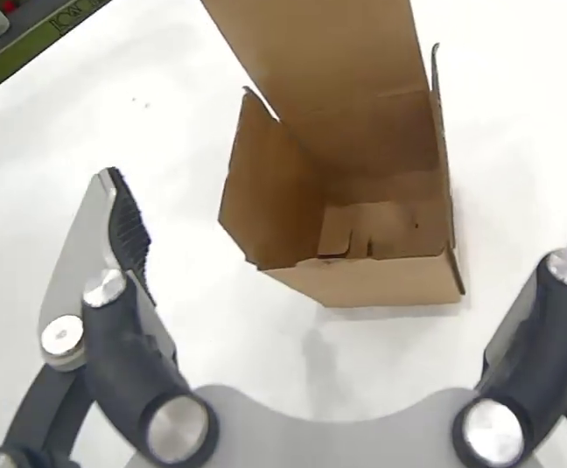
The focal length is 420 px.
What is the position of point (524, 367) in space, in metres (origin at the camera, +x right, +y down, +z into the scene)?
(0.038, 0.022, 0.066)

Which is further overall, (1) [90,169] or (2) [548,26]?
(1) [90,169]

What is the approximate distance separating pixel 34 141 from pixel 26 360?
0.745ft

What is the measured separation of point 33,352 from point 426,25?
15.37 inches

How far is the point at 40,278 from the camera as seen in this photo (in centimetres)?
38.7

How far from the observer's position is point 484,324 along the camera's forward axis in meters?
0.22

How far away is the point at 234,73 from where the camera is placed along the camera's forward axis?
1.211 ft

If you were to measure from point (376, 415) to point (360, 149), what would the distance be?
0.463 feet

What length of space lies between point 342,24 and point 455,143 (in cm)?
13.3

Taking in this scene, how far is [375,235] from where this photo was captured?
263 mm

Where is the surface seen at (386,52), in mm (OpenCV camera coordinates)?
(43, -79, 170)

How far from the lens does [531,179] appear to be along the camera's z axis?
227 mm

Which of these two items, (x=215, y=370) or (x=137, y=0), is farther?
(x=137, y=0)

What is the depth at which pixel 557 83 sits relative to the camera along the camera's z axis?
0.768ft

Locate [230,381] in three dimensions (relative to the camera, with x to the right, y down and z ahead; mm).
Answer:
(-32, 86, 279)

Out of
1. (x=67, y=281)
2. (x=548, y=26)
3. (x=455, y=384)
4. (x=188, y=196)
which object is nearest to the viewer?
(x=67, y=281)

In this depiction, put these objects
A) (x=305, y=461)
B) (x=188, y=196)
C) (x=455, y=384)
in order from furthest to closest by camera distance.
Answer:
(x=188, y=196) > (x=455, y=384) > (x=305, y=461)

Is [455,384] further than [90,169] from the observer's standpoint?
No

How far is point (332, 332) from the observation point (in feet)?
0.85

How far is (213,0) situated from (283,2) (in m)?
0.03

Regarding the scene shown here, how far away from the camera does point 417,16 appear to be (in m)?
0.30

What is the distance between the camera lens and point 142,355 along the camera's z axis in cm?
8.1

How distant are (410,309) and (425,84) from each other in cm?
12.6
